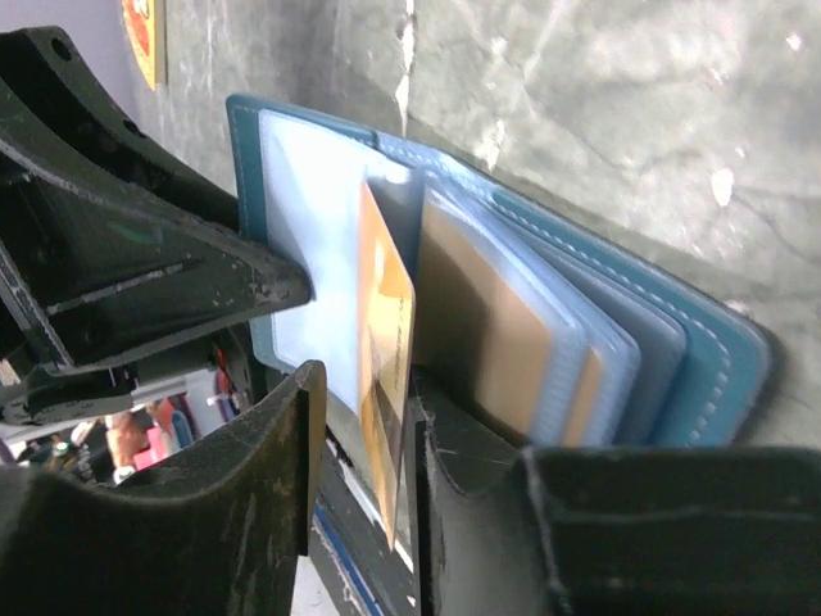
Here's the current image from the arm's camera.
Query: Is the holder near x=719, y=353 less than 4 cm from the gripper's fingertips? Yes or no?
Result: no
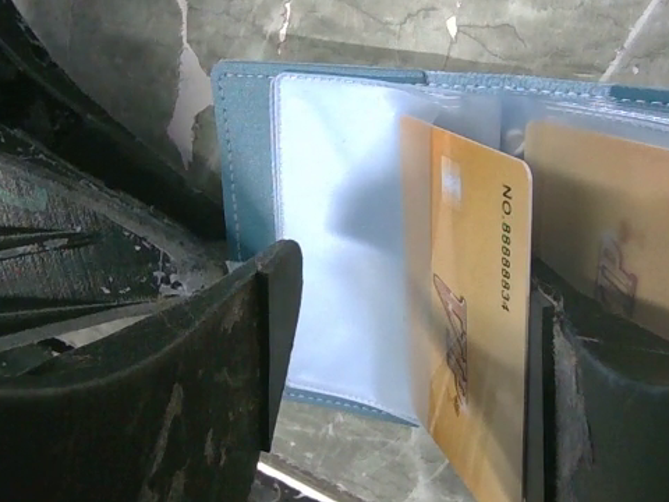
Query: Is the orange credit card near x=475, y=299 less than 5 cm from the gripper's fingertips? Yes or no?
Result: yes
